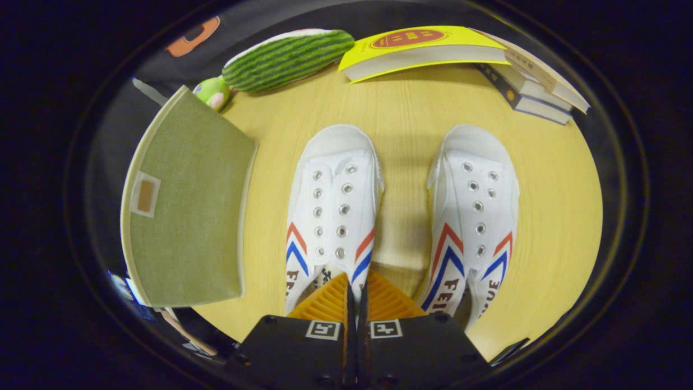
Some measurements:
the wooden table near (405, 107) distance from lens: 8.2 in.
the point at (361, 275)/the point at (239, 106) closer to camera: The point at (361, 275).
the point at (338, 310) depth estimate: 3.4 in.
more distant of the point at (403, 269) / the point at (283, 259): The point at (283, 259).
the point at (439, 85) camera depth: 8.0 in.
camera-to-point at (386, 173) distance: 7.5 in.
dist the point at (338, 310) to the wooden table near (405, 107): 10.3 in.
